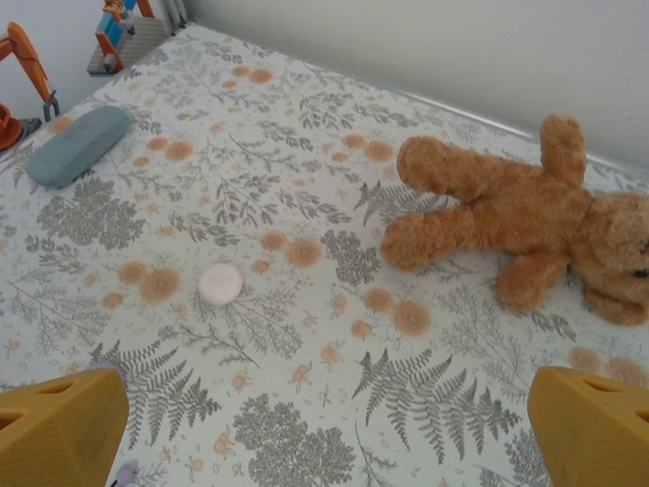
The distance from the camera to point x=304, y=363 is 41.2 cm.
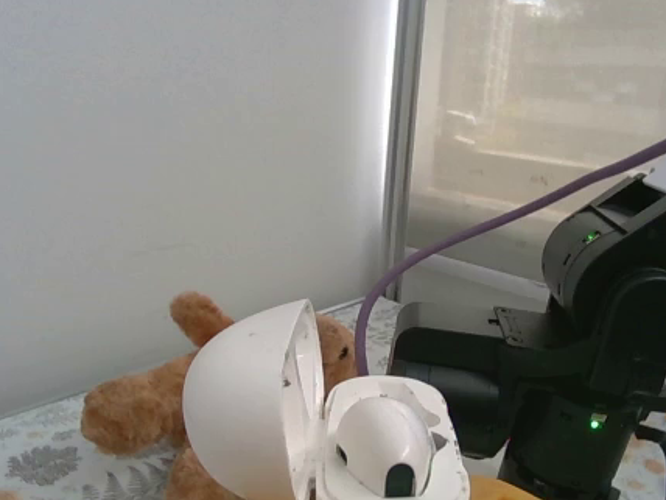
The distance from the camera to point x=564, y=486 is 28.7 cm.
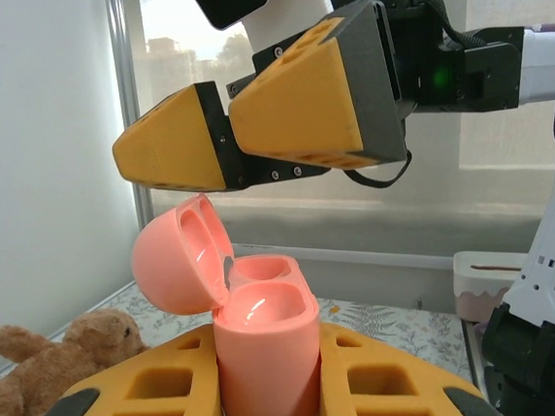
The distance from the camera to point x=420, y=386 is 6.4 cm.
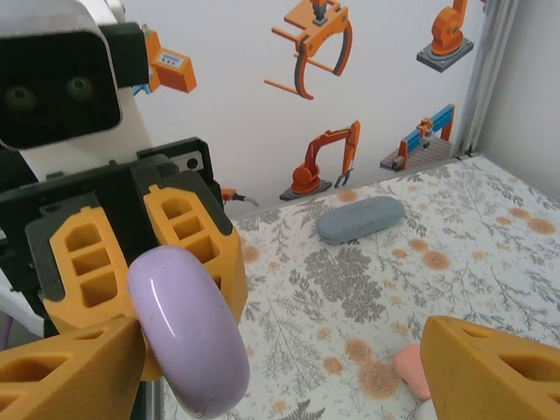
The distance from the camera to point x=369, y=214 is 59.3 cm.
